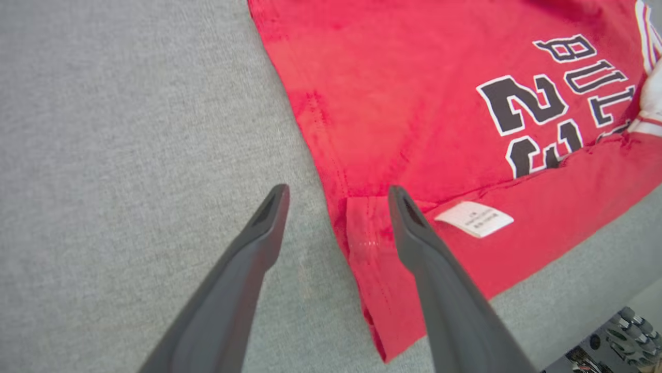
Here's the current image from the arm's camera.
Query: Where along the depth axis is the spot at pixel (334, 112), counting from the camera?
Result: 17.5 cm
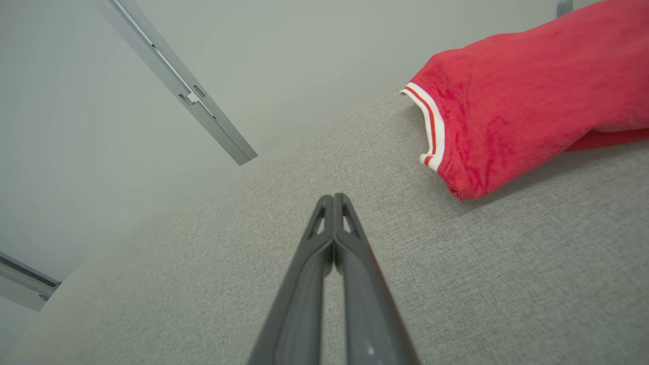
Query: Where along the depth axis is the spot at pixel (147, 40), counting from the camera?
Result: 58.2 cm
